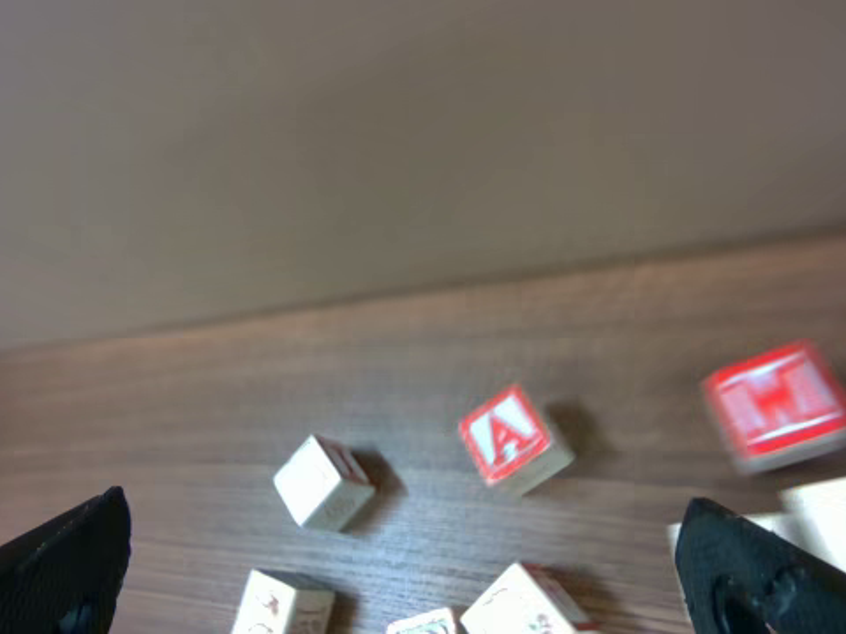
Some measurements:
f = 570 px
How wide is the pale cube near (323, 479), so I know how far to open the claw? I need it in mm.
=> Around 42 millimeters, I'd say.
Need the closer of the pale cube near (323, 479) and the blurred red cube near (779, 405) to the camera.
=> That's the blurred red cube.
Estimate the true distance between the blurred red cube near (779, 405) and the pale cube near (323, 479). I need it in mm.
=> Approximately 184 millimeters.
